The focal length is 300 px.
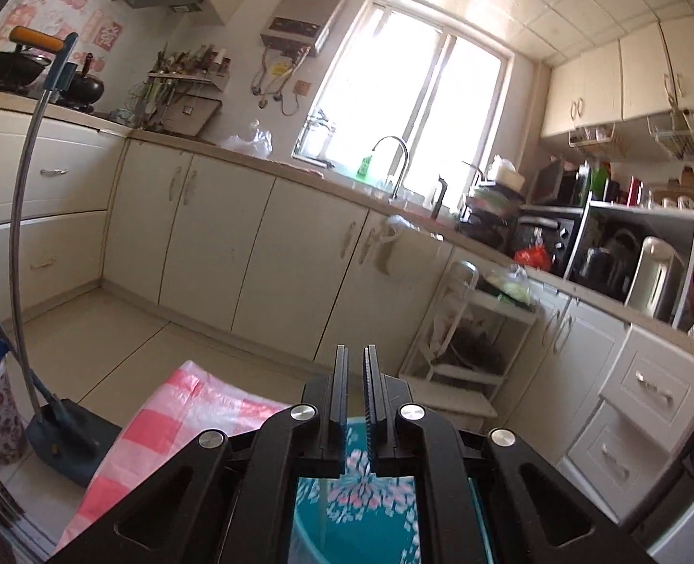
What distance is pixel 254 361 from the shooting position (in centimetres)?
116.3

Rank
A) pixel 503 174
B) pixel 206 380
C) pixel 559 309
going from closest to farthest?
pixel 206 380 < pixel 559 309 < pixel 503 174

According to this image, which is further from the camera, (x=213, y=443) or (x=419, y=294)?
(x=419, y=294)

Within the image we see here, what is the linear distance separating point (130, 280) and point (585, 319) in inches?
71.30

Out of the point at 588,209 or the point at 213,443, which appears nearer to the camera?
the point at 213,443

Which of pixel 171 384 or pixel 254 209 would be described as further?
pixel 254 209

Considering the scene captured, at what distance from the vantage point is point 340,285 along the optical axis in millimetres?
1136

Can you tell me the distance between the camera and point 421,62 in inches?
57.72

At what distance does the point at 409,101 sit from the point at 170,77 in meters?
1.44

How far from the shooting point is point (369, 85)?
1.48 metres

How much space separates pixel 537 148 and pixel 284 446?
81.47 inches

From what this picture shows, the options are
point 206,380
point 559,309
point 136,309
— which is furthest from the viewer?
point 136,309

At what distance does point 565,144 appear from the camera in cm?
127.2

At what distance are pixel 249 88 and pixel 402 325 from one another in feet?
4.96

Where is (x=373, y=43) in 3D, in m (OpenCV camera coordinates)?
(0.158, -1.498, 1.414)

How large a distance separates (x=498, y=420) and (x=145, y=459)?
3.925 ft

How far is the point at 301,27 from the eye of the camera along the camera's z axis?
1149mm

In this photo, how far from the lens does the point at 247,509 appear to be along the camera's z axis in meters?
0.04

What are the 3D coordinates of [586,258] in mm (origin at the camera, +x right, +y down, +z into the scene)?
(1032, -101, 968)

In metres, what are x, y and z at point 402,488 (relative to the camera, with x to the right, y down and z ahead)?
(0.044, 0.165, 0.191)

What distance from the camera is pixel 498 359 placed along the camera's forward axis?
1079mm

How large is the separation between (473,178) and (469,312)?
0.93 metres

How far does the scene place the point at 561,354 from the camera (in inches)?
31.69
